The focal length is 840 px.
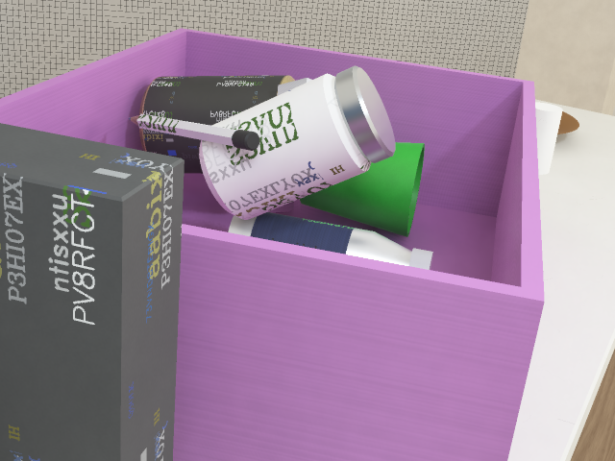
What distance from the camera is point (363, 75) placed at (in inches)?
20.10

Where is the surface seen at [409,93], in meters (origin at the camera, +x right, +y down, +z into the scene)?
(0.084, -0.112, 0.687)

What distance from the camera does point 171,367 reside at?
0.273 m

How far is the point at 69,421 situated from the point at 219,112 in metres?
0.383

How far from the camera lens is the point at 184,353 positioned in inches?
13.96

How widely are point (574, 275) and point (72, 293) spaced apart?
1.548 feet

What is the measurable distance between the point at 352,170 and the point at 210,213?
18.5 cm

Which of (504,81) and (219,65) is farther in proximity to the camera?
(219,65)

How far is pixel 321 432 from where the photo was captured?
35.3 cm

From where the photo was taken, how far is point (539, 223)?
38.1 cm

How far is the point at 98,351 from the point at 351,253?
310mm

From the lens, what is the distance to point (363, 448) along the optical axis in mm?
351

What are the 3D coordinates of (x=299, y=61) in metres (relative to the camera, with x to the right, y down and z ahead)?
(-0.007, -0.140, 0.700)

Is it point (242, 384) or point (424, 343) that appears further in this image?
point (242, 384)

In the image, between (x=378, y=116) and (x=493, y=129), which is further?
(x=493, y=129)

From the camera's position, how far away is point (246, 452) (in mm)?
366

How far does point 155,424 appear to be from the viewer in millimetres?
269
